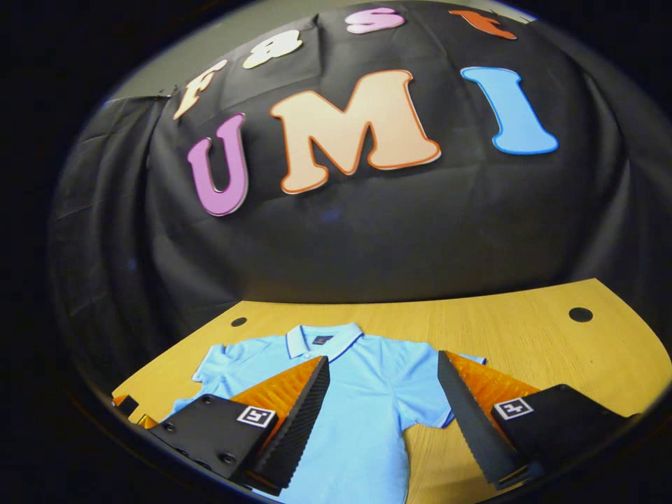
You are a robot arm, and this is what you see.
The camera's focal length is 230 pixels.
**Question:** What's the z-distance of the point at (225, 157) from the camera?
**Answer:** 51.8 cm

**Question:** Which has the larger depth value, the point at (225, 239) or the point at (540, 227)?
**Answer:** The point at (225, 239)

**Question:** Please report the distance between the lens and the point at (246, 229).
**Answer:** 58.9 cm

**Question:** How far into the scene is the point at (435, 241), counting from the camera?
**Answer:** 44.0 cm

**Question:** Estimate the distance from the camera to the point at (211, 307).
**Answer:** 77.9 cm

